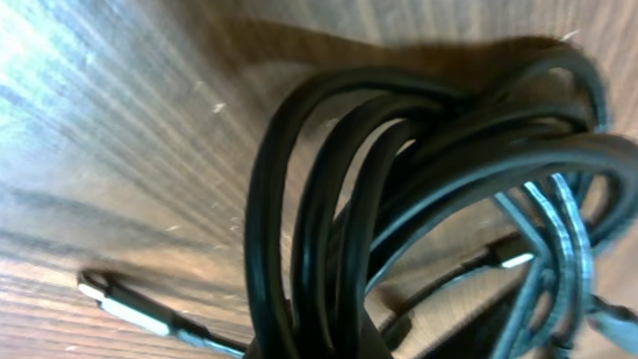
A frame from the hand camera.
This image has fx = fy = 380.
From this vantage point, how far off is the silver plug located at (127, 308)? That's 11.7 cm.
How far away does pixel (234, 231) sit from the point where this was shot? Depth: 10.9 cm.
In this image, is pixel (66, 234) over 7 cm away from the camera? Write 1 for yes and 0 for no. 1
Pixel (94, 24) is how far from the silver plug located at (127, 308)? My estimate is 9.0 cm.
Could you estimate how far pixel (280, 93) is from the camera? That's 7.6 cm.
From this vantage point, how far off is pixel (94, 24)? The depth is 5.8 cm.
